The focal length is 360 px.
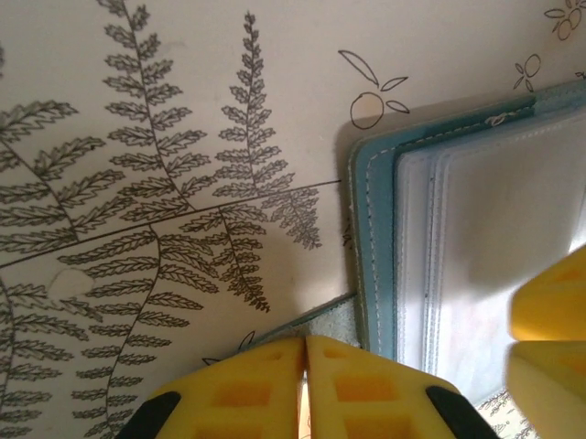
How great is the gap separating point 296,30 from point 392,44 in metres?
0.022

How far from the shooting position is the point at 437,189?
0.080 metres

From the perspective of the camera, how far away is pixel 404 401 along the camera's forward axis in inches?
2.36

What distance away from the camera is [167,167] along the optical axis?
0.064 meters

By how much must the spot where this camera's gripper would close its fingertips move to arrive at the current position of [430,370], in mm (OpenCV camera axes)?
(39, 11, 12)

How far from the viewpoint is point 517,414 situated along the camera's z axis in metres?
0.171

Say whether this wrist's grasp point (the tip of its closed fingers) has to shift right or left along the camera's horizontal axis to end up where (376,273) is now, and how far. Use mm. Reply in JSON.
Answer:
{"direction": "right", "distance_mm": 18}

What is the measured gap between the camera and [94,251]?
0.064 m

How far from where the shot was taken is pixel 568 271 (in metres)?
0.086

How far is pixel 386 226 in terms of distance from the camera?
82mm

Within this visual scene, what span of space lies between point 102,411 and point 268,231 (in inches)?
2.08

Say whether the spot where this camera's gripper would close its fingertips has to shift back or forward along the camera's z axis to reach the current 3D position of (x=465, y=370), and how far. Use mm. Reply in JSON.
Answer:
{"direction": "forward", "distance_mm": 19}

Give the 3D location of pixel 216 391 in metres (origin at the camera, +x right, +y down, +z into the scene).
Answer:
(-0.015, 0.032, 0.066)

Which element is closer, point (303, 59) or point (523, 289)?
point (303, 59)

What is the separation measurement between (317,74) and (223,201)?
31 mm

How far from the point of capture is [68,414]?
7.3cm

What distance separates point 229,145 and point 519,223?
0.269ft

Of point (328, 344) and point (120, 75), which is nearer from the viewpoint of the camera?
point (120, 75)

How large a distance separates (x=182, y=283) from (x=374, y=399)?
1.78 inches

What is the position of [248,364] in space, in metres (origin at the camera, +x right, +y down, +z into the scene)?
(-0.010, 0.030, 0.074)

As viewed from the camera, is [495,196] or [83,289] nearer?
[83,289]

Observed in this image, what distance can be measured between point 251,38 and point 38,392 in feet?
0.257

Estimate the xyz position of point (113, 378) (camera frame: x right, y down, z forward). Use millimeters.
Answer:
(-39, 33, 74)

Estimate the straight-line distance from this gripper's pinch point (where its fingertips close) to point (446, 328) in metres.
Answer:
0.041

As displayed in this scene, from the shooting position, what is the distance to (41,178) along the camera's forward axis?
0.186 ft
